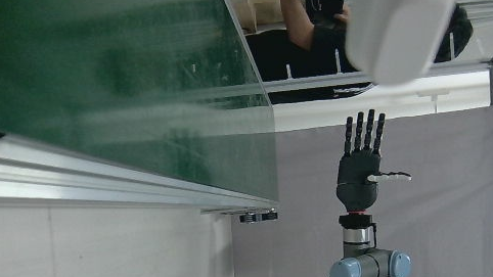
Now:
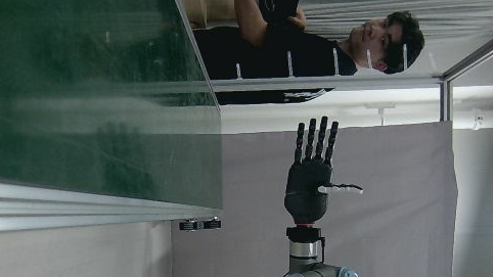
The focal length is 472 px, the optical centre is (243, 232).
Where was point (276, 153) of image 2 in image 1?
[327, 147]
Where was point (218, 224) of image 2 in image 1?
[275, 215]
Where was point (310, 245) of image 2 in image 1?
[362, 231]
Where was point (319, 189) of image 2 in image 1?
[369, 178]
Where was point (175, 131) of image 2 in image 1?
[238, 132]
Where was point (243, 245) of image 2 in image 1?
[299, 235]
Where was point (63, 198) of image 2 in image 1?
[177, 184]
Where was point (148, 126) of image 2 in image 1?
[221, 129]
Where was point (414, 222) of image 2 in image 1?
[467, 206]
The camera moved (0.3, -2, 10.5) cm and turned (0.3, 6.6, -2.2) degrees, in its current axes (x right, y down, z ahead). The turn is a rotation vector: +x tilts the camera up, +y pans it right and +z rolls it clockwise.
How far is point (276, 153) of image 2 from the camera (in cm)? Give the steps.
Same point in image 1: (327, 147)
Lens distortion: small
Without the rotation = (327, 147) rotated by (-0.3, -6.6, 2.2) degrees = (275, 153)
Parallax in x = 275 - 276 = -1 px, too small to triangulate
Estimated depth ≈ 157.0 cm
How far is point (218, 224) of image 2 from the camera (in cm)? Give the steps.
Same point in image 1: (275, 215)
Lens distortion: small
Without the rotation = (275, 215) rotated by (-0.3, -6.6, 2.2) degrees = (221, 218)
Parallax in y = 218 - 224 = -6 px, too small to triangulate
Estimated depth ≈ 135.5 cm
